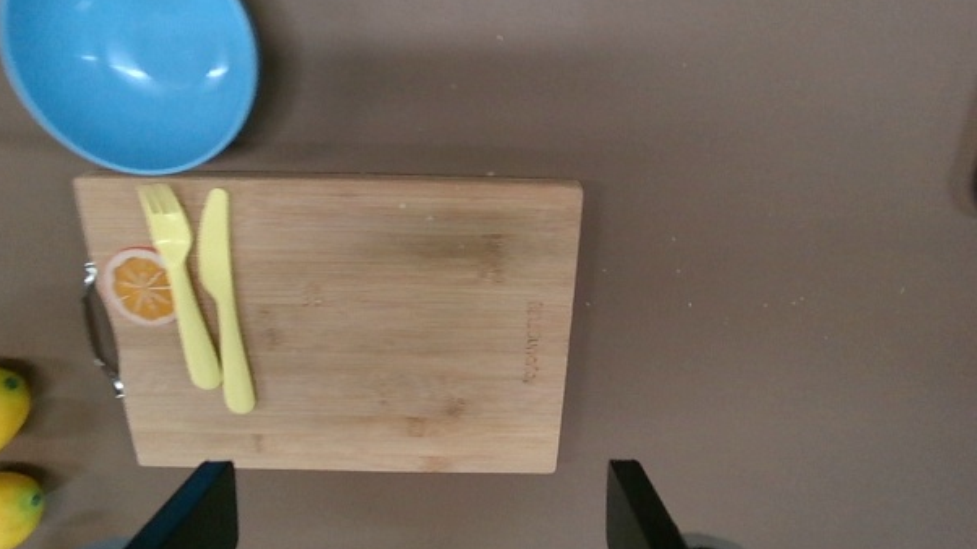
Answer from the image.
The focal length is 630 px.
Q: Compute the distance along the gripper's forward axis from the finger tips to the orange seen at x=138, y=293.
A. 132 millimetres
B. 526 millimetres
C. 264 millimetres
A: C.
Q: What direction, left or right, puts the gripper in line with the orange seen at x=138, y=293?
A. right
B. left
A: B.
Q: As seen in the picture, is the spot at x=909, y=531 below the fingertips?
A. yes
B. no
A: A.
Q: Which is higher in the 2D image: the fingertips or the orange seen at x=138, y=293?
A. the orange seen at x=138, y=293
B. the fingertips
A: A.
